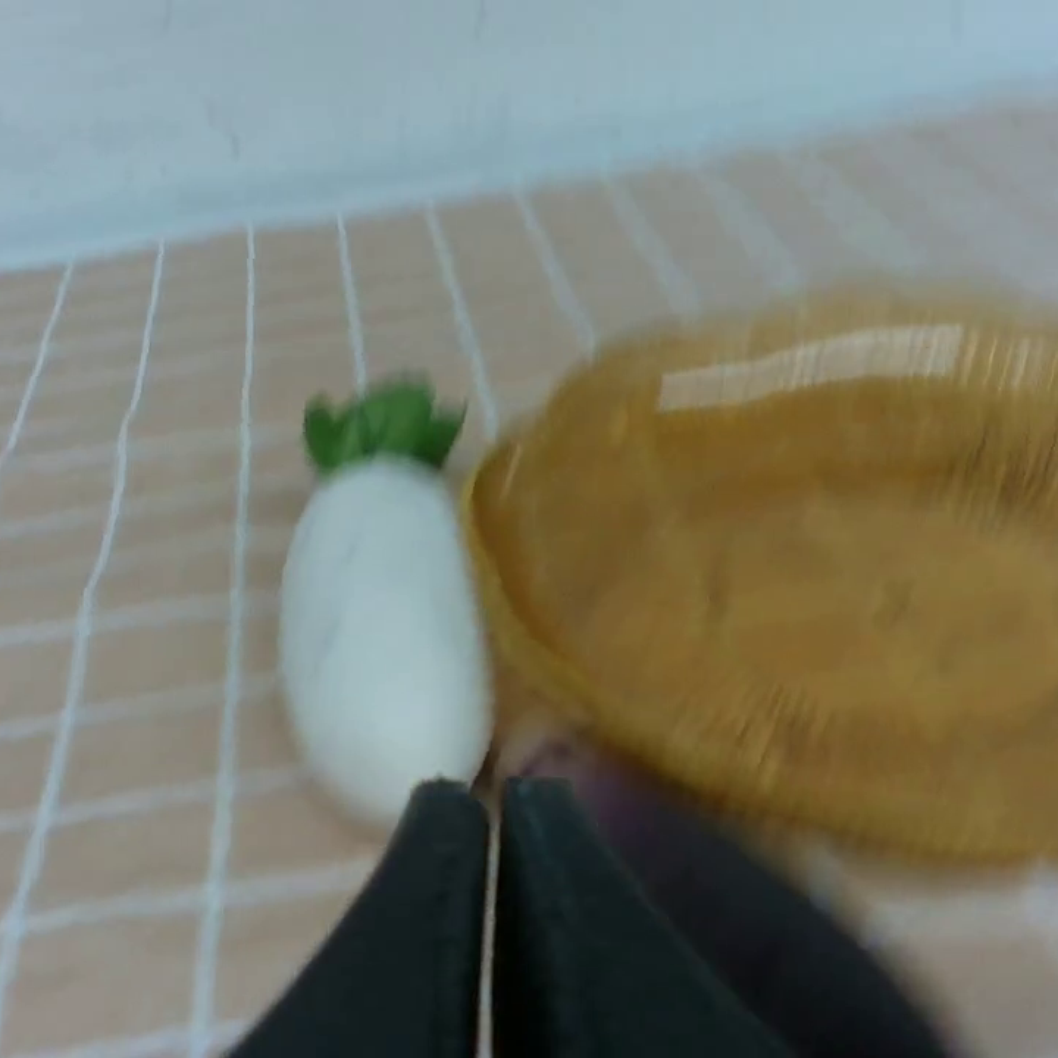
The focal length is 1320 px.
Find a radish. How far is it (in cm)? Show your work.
Location: (381, 629)
Edge pixels: (279, 615), (475, 596)
Span in the image = √((475 - 279)² + (615 - 596)²) = 197 px
Actual span ≈ 5.1 cm
Distance from the camera = focal length · actual span / span in the image = 1320 · 5.1 / 197 = 34.2 cm
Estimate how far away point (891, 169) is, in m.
0.71
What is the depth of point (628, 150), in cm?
73.7
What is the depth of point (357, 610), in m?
0.33
